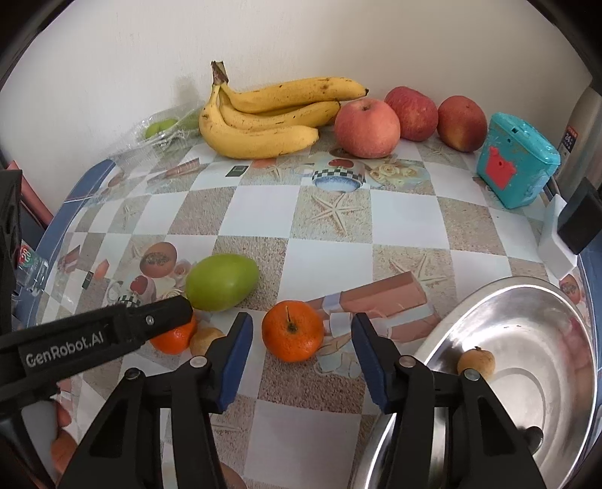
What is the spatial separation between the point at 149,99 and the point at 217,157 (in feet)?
0.891

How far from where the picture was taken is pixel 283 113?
0.263 meters

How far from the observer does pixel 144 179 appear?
0.290 m

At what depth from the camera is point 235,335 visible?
0.313ft

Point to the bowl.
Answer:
[564,300]

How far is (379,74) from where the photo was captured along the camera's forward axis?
24.4 centimetres

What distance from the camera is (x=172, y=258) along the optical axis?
196 millimetres

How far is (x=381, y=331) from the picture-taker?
0.456 ft

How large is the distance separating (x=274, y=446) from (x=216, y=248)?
6.40 inches

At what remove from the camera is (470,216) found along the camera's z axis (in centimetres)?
17.4

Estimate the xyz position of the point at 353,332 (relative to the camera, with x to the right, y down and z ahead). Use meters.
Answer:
(0.028, 0.038, 0.112)

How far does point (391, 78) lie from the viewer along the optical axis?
0.800 ft

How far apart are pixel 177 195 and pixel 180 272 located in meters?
0.113

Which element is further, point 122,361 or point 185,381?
point 122,361

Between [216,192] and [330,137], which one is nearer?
[216,192]

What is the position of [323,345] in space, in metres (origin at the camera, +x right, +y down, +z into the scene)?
(0.015, 0.056, 0.141)

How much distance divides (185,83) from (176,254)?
0.336 metres

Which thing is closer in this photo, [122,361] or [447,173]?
[122,361]
